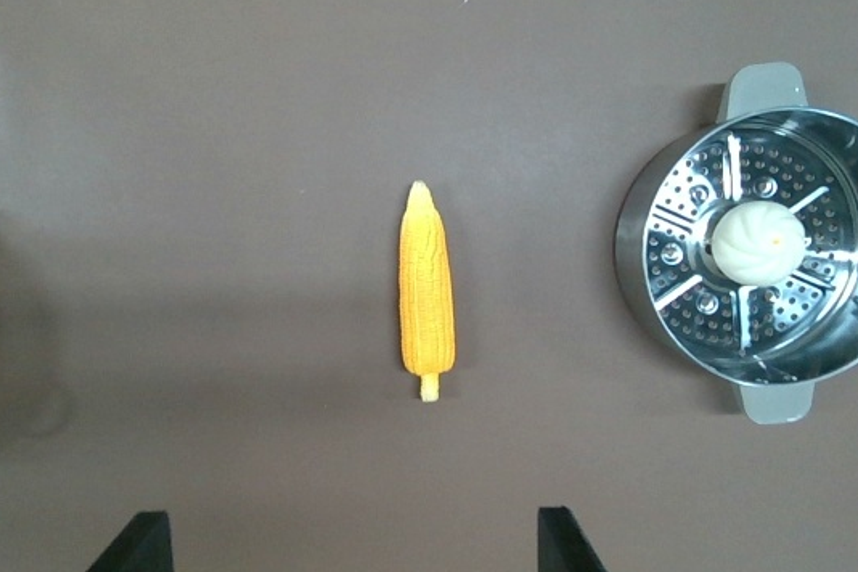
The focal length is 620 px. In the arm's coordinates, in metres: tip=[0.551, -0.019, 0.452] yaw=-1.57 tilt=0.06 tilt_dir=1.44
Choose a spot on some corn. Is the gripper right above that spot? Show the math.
Corn: pixel (428, 306)
Going straight down, the gripper lands at: (407, 307)
Offset right in the picture ≈ 0.019 m
Offset up in the picture ≈ 0.002 m
Picture right, in the arm's axes = (cos(yaw), sin(yaw)) = (cos(-1.57), sin(-1.57)) = (0.001, -1.000)
Picture up, in the arm's axes = (-sin(yaw), cos(yaw)) = (1.000, 0.001)
Move = offset right · picture right + offset up · picture up = 0.019 · (0.001, -1.000) + 0.002 · (1.000, 0.001) = (0.002, -0.019) m
New position = tip + move = (0.551, -0.019) + (0.002, -0.019) = (0.553, -0.038) m
Length of the move = √(0.002² + (-0.019)²) = 0.019 m
Lined up (within 0.02 m)? 0.019 < 0.02, so yes
